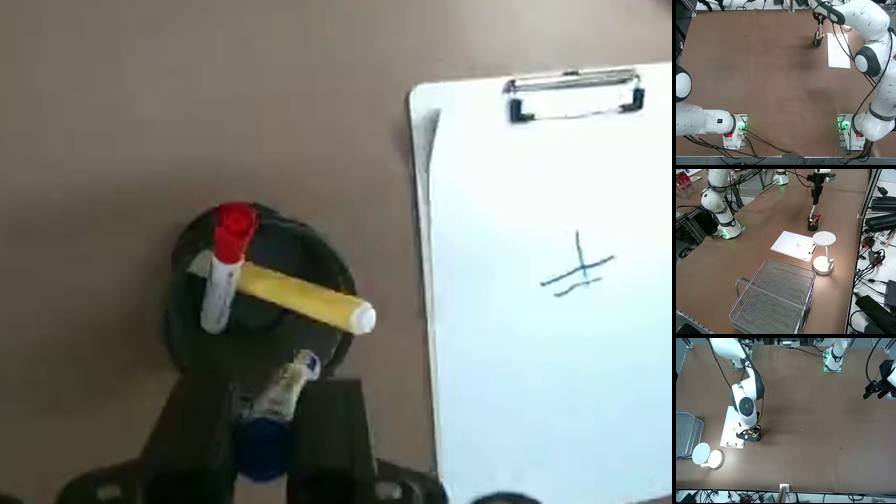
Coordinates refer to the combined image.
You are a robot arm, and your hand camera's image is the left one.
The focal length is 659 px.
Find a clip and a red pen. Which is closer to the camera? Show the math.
Clip: pixel (574, 97), depth ≈ 42.0 cm
Red pen: pixel (226, 257), depth ≈ 27.8 cm
Compare the depths: 27.8 < 42.0
Closer to the camera: red pen
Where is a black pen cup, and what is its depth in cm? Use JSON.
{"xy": [270, 333], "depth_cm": 39.3}
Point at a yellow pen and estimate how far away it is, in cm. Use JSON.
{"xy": [299, 296], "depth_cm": 31.1}
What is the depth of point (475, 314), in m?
0.426
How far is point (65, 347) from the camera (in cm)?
37.6
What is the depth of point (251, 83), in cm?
38.2
